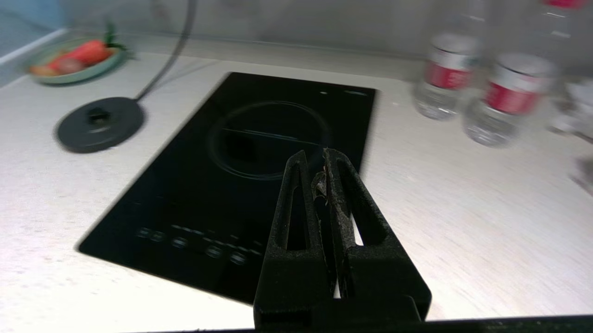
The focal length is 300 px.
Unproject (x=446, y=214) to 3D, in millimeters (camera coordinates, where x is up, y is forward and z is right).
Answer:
(-58, 371, 186)

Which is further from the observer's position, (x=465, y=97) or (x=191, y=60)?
(x=191, y=60)

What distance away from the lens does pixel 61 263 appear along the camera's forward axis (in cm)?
34.8

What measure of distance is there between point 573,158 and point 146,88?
74.7 cm

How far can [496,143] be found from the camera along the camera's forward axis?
447 mm

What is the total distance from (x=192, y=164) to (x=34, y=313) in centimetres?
23.9

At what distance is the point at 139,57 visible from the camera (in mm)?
710

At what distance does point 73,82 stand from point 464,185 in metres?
0.769

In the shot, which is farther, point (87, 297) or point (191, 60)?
point (191, 60)

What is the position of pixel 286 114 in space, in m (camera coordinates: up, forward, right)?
(0.092, 0.518, -0.021)

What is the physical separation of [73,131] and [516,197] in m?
0.677

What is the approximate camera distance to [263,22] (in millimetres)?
607

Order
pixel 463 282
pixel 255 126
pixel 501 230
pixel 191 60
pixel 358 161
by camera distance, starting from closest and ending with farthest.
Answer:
pixel 463 282, pixel 501 230, pixel 358 161, pixel 255 126, pixel 191 60

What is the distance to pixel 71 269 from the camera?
342 mm

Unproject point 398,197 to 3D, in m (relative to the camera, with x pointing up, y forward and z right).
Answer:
(-0.038, 0.393, 0.132)

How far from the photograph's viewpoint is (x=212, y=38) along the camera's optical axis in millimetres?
664

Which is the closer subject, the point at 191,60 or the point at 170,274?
the point at 170,274

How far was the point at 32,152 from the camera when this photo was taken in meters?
0.487

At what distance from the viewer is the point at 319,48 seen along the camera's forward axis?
607 millimetres

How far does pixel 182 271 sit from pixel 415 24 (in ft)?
1.779

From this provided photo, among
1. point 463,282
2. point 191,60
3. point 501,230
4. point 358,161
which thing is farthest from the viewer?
point 191,60

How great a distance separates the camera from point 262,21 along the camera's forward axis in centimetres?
60.6

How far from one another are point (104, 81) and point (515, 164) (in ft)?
2.548
